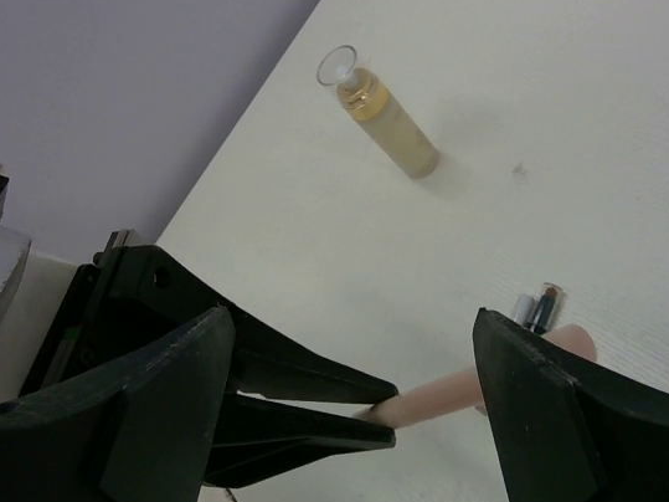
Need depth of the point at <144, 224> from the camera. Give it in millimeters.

Approximately 818 mm.

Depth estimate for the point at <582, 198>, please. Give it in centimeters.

About 41.7 cm from the camera.

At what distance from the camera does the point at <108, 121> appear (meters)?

0.717 m or so.

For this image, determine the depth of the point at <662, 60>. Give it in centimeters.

About 42.1 cm.

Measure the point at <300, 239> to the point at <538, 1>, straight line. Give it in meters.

About 0.379 m.

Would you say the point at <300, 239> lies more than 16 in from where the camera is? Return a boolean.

True

